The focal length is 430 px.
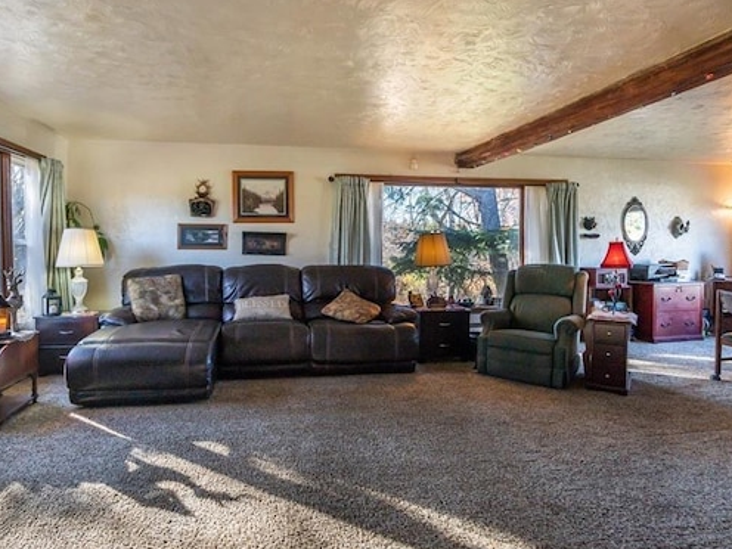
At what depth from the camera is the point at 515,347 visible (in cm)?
393

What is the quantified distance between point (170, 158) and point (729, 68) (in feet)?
16.1

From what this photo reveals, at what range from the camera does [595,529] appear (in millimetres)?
1917

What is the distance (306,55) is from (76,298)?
333 centimetres

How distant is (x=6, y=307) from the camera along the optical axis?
2931 mm

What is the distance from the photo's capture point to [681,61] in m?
2.80

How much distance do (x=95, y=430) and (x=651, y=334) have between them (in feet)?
19.9

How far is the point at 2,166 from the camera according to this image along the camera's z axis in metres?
3.55

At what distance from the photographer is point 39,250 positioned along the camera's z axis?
3.96 metres

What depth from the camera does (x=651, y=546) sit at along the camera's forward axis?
1.83 metres

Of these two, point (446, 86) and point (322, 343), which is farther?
point (322, 343)

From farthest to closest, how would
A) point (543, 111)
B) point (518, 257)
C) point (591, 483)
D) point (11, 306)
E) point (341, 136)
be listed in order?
point (518, 257) > point (341, 136) > point (543, 111) > point (11, 306) > point (591, 483)

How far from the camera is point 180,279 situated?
173 inches

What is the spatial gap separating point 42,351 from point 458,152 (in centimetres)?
499

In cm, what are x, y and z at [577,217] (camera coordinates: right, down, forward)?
(278, -76, 593)

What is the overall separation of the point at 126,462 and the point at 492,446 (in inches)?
81.7

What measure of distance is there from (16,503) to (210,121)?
10.8ft

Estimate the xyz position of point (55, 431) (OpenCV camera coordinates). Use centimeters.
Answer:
(-199, 100, 268)

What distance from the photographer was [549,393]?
143 inches

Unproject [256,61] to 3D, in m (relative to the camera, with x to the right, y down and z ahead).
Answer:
(-0.71, -1.37, 2.70)

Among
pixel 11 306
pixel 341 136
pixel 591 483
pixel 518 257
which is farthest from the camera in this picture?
pixel 518 257

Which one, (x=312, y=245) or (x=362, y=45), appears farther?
(x=312, y=245)

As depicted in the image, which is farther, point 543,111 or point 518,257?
point 518,257
